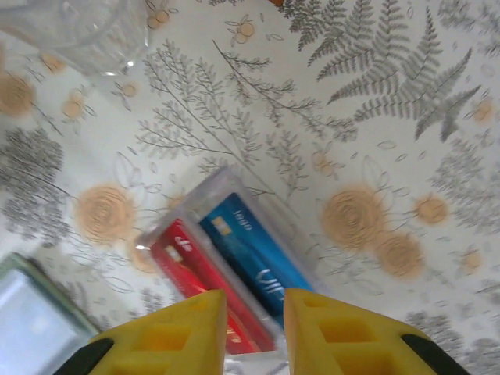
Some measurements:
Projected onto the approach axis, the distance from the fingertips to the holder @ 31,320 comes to 2.9 inches.
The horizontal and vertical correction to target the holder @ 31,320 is 5.7 inches left and 3.6 inches down.
